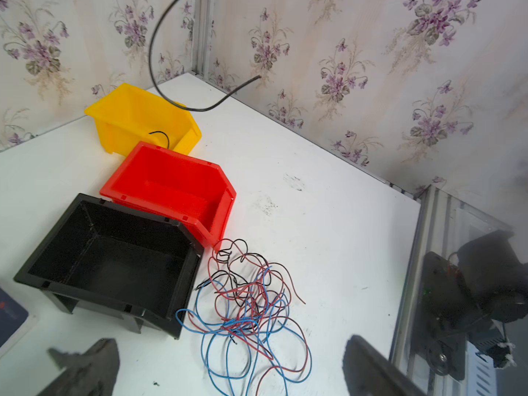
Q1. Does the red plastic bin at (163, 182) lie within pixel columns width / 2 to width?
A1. No.

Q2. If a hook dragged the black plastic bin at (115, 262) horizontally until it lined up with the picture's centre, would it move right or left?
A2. Right.

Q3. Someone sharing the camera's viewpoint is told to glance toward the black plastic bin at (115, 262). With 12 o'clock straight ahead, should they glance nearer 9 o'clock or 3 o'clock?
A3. 9 o'clock.

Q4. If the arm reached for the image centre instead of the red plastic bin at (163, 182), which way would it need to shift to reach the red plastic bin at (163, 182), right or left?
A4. Left.

